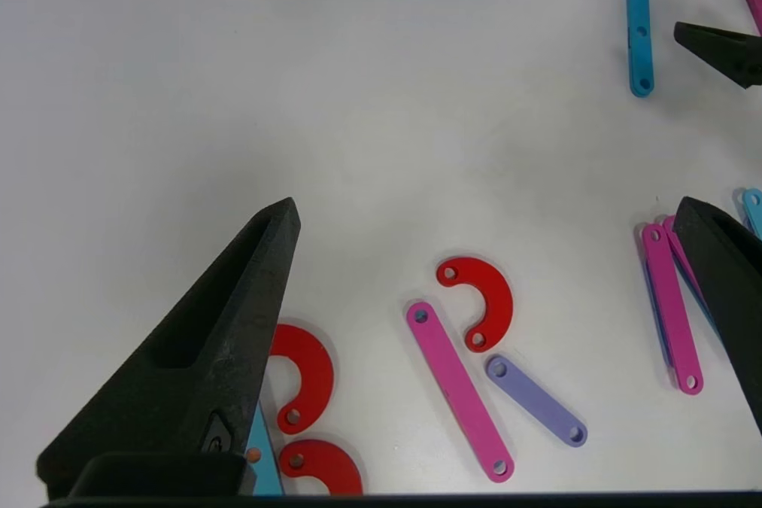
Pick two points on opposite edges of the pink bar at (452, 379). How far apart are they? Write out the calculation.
True span ≈ 13.2 cm
Opposite edges: (413, 304), (505, 480)
Span in pixels = √((505 − 413)² + (480 − 304)²) = 199 px
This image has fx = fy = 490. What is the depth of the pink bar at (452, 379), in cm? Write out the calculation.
Distance from the camera = focal length × true span ÷ span in pixels = 490 × 13.2 ÷ 199 = 32.5 cm
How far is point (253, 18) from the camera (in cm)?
36.9
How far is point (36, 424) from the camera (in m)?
0.288
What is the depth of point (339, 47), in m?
0.376
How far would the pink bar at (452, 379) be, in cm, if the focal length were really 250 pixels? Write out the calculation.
Distance from the camera = focal length × true span ÷ span in pixels = 250 × 13.2 ÷ 199 = 16.6 cm
